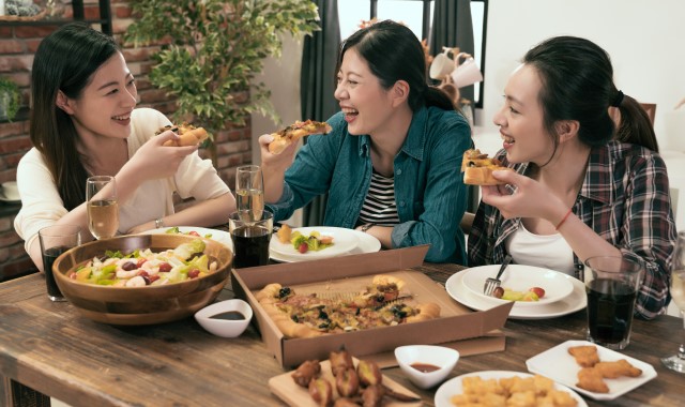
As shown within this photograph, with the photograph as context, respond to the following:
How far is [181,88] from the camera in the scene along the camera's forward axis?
4.23 metres

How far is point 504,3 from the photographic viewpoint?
424 cm

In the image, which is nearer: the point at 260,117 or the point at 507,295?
the point at 507,295

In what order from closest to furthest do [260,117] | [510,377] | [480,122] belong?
[510,377]
[480,122]
[260,117]

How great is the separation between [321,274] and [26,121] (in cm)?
272

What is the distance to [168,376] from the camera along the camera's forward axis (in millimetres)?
1430

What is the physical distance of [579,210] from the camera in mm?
2061

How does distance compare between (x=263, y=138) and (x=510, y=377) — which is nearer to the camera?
(x=510, y=377)

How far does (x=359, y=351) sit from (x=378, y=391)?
190mm

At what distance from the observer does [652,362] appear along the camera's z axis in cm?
148

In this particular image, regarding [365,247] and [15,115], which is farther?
[15,115]

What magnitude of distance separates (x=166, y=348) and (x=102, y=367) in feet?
0.43

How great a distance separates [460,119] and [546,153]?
1.59ft

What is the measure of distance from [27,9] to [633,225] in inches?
120

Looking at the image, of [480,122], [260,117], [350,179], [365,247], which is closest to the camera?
[365,247]

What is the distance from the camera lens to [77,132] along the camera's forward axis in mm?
2514

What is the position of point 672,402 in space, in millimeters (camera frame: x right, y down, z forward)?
(568, 341, 1336)

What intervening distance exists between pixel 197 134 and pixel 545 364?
1.30 meters

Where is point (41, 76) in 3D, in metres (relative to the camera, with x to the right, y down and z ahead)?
(-0.92, -0.39, 2.38)

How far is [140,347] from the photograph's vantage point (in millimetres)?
1555

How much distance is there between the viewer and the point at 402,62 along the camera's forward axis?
249 cm

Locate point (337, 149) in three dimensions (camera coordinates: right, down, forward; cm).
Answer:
(-2, -19, 266)

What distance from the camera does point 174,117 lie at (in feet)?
14.4
